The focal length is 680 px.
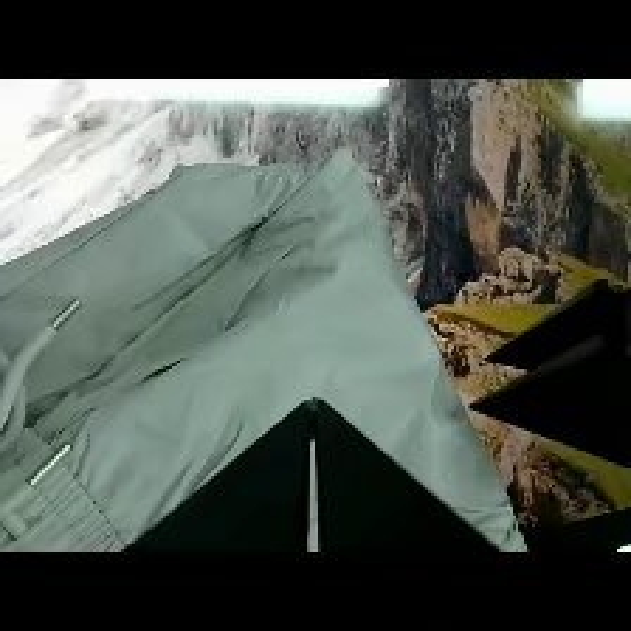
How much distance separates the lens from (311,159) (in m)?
0.401

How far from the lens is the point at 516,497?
0.448 m

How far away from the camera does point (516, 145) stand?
451mm

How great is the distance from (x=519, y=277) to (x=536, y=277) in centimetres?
1.4

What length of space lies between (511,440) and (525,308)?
0.089 metres

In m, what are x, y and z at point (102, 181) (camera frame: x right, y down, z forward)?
(-0.101, -0.076, 0.356)

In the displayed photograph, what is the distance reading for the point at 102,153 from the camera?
358mm

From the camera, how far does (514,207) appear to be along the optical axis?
451 millimetres

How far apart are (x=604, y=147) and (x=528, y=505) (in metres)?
0.254

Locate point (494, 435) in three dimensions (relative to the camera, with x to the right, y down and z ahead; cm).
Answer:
(13.0, 7.1, 44.2)

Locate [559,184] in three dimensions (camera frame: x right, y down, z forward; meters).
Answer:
(0.181, -0.097, 0.462)

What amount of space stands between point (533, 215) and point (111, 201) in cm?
27.6

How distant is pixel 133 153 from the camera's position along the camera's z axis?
0.363 meters

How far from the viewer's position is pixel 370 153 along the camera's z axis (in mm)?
414

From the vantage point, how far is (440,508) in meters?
0.123

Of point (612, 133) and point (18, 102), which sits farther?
point (612, 133)

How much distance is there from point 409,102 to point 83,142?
200mm

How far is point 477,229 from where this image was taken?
441 mm

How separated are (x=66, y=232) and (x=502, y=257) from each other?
0.274m

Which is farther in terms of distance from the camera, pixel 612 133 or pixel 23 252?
pixel 612 133
